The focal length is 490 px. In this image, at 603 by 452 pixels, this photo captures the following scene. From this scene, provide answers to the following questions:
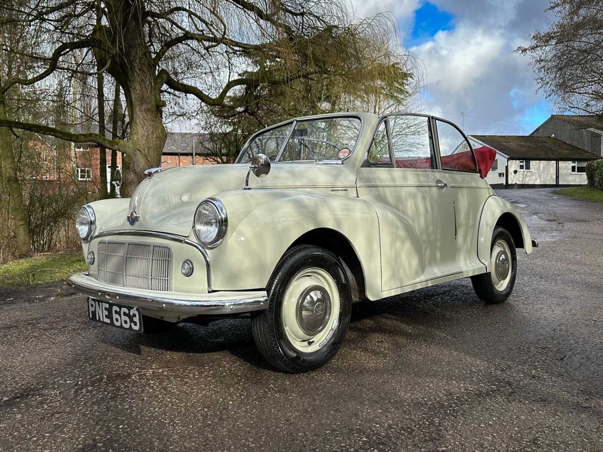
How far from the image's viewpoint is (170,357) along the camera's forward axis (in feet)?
11.3

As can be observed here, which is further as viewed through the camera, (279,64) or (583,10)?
(583,10)

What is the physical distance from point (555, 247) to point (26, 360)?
27.2 feet

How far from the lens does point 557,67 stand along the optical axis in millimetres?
21312

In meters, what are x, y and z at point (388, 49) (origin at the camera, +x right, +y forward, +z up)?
(1.48, 8.31, 3.00)

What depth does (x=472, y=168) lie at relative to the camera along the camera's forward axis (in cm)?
497

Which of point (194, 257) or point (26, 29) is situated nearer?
point (194, 257)

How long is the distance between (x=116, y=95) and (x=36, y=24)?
4.49 m

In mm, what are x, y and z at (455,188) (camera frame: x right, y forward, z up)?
(1431, 4559, 349)

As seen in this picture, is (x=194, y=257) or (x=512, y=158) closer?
(x=194, y=257)

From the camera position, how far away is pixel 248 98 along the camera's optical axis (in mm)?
9453

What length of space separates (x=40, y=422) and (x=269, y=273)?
1.39m

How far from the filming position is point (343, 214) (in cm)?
326

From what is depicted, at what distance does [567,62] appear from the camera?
2069 centimetres

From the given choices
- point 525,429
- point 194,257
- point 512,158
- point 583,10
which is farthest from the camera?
point 512,158

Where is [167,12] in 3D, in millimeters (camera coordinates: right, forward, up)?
(-1732, 6363, 2767)

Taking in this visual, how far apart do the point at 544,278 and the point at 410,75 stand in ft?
16.0

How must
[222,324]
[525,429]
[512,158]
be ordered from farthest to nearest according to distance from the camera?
[512,158]
[222,324]
[525,429]

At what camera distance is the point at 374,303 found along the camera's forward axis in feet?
16.4

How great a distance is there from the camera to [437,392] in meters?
2.77

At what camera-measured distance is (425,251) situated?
4.01m

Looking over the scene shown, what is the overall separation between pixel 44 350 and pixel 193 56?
588 centimetres

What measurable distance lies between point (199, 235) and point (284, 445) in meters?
1.21
